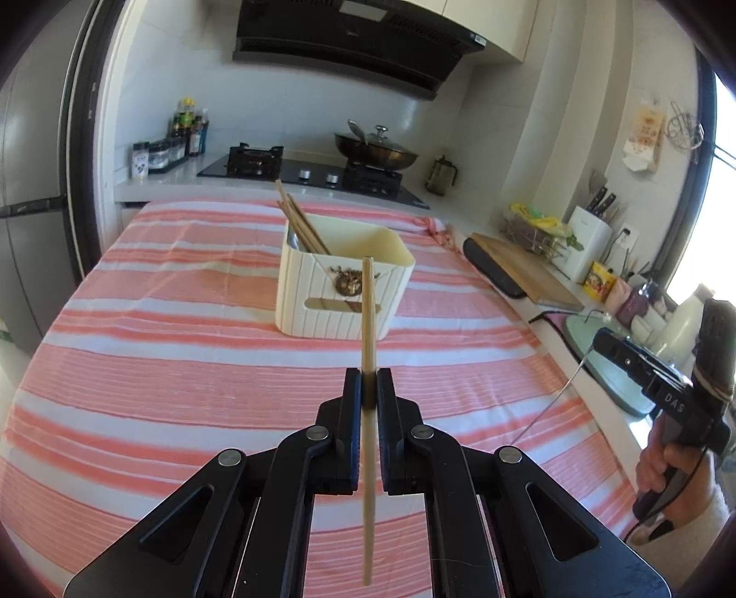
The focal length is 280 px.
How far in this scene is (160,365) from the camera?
255 mm

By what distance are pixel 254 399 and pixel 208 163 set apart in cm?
90.5

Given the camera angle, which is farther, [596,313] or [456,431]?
[596,313]

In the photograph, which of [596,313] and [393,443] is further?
[596,313]

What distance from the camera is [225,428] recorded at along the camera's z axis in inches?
9.09

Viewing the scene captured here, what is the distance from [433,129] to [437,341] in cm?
116.2

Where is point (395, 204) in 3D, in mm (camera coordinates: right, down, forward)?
(91, -302, 822)

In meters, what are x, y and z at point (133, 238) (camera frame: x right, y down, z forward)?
(-0.482, -0.137, 0.431)

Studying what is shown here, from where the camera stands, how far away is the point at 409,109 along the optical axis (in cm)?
106.7

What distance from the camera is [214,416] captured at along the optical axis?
0.235 m

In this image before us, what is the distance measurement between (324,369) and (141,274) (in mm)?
343

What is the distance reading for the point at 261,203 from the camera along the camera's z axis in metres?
0.639

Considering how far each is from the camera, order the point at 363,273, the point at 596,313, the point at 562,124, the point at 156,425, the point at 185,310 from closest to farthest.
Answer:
the point at 363,273, the point at 156,425, the point at 185,310, the point at 596,313, the point at 562,124

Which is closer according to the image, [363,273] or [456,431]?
[363,273]

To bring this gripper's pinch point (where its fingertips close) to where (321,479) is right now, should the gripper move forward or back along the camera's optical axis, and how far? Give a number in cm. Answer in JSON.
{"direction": "back", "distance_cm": 7.1}

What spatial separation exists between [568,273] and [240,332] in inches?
38.93

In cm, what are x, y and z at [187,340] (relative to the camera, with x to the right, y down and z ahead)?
(-21.6, 4.3, 29.6)

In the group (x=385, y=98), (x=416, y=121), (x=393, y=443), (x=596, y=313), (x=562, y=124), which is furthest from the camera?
(x=416, y=121)

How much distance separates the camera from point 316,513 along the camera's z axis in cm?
19.1

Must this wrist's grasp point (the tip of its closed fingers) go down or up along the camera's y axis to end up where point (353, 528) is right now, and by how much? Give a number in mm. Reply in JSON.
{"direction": "down", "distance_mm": 155}

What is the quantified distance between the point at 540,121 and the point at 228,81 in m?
1.241

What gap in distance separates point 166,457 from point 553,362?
60.0 cm

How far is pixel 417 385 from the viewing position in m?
0.346

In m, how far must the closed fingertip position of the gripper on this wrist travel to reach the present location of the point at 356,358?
0.230

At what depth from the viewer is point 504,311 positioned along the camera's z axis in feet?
1.827

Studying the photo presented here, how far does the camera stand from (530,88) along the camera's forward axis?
2.208ft

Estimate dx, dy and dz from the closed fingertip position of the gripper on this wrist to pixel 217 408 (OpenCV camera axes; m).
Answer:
(-0.149, 0.069, 0.115)
